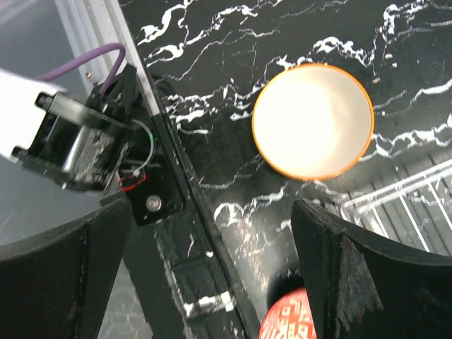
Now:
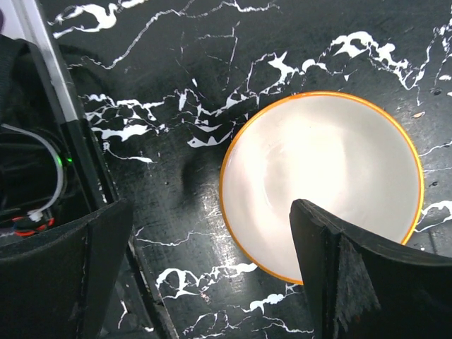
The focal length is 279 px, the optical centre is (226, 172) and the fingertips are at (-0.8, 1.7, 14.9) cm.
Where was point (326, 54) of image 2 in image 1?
[311, 53]
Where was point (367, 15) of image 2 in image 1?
[333, 28]
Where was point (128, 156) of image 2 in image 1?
[193, 130]
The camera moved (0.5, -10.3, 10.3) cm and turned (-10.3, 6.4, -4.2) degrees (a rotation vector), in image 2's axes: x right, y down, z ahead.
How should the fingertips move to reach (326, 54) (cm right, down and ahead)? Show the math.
Same point in image 1: (311, 53)
Lens distortion: small
Without the rotation = (311, 53) rotated by (10.3, -6.4, 4.2) degrees = (295, -1)
Disparity in y = -1 - 54 = -55 px
Pixels from centre = -1 - 172 = -173 px
Depth = (focal length * move down - pixels from centre * move ahead) / disparity = (279 * (-10.3) - (-173) * 10.3) / (-55) = (-2873.7 - (-1781.9)) / (-55) = -1091.8 / (-55) = 19.9 cm
Right of the camera = (x - centre x) * depth / focal length = (326 - 226) * 19.9 / 279 = 7.1 cm
Down from the camera = (y - centre y) * depth / focal length = (54 - 172) * 19.9 / 279 = -8.4 cm
Offset = (right, down, depth) - fingertips = (7.1, -8.4, 19.9) - (-0.8, 1.7, 14.9) = (7.9, -10.1, 5.0) cm
Between the fingers? no
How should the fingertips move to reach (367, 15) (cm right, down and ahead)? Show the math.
Same point in image 1: (333, 28)
Lens distortion: small
Without the rotation = (333, 28) rotated by (10.3, -6.4, 4.2) degrees = (321, -27)
Disparity in x = 321 - 367 = -46 px
Pixels from centre = 321 - 226 = 95 px
Depth = (focal length * move right - pixels from centre * move ahead) / disparity = (279 * 0.5 - 95 * 10.3) / (-46) = (139.5 - 978.5) / (-46) = -839 / (-46) = 18.2 cm
Right of the camera ~ 9.4 cm
Down from the camera ~ -10.3 cm
Offset = (right, down, depth) - fingertips = (9.4, -10.3, 18.2) - (-0.8, 1.7, 14.9) = (10.2, -12.0, 3.3) cm
Between the fingers? no
